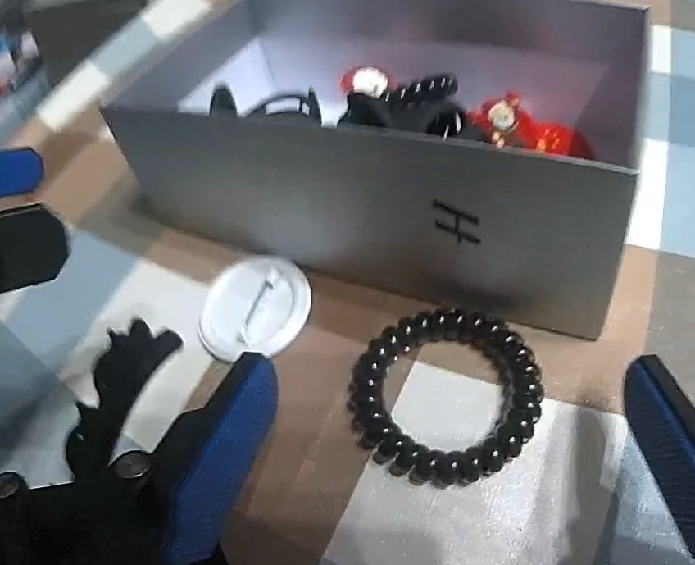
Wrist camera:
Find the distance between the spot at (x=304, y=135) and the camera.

Around 12.4 cm.

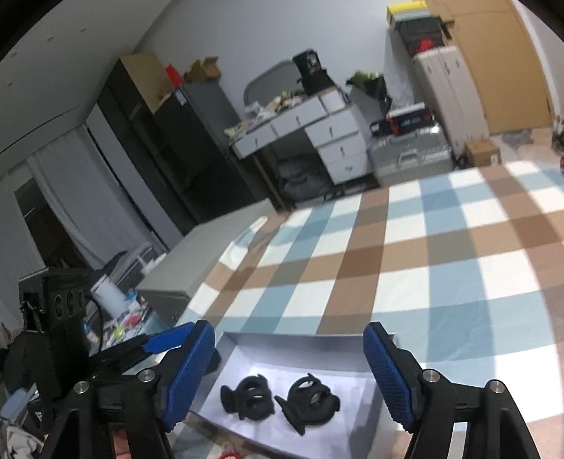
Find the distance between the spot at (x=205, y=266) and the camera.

Around 51.5 cm.

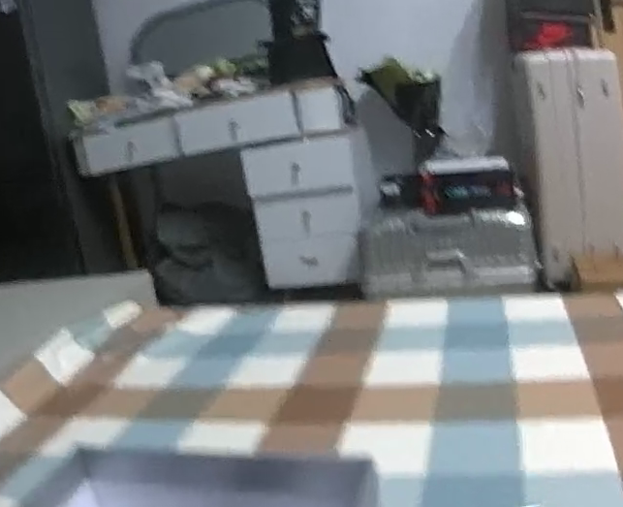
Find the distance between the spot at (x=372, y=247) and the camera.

Around 158.6 cm.

